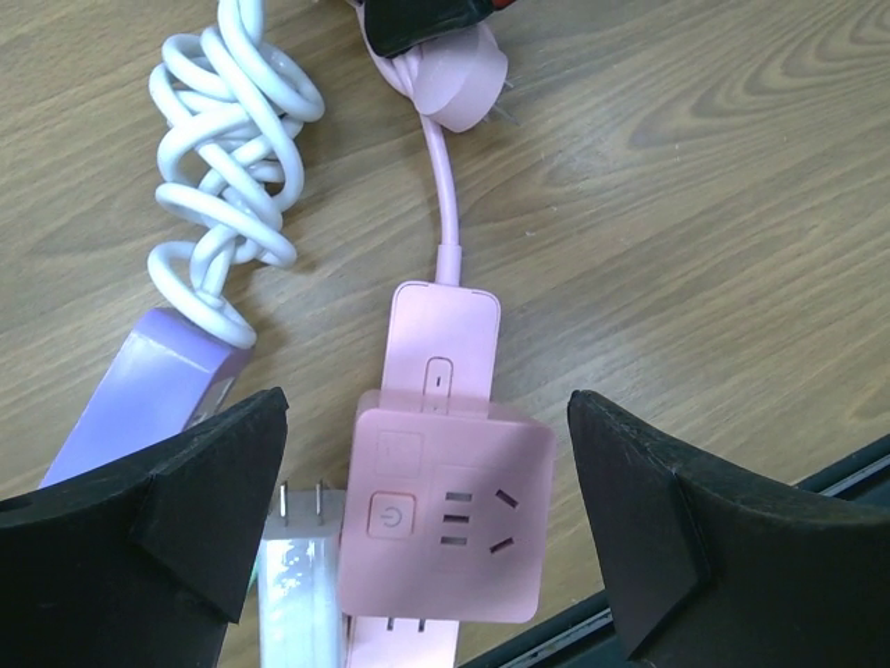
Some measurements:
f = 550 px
Euclidean distance to the pink square socket block at pixel (449, 487) from fingertips = 1 inch
